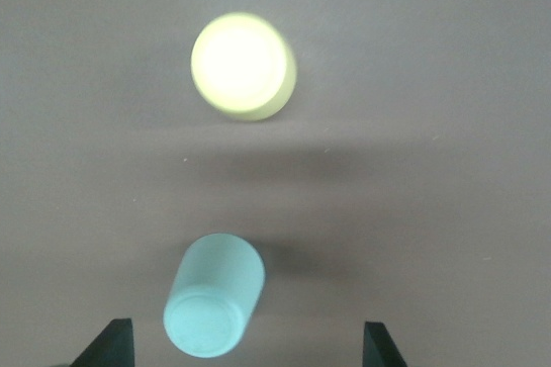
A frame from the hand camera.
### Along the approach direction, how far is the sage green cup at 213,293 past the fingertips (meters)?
0.098m

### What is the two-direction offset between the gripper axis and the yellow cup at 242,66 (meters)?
left: 0.010m, then up: 0.123m

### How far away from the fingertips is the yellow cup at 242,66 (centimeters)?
14.8cm

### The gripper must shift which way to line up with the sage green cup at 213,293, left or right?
left

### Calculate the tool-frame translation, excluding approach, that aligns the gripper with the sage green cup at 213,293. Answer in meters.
left: 0.032m, then down: 0.022m

